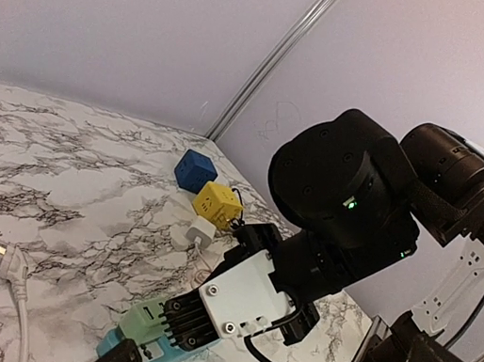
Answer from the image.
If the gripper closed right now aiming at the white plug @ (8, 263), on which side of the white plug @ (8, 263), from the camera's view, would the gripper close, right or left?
Right
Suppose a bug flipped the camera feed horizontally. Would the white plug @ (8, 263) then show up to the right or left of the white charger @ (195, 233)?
Right
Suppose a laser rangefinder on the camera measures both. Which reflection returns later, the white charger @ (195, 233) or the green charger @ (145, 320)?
The white charger
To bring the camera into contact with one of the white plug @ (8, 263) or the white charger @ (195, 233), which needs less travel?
The white plug
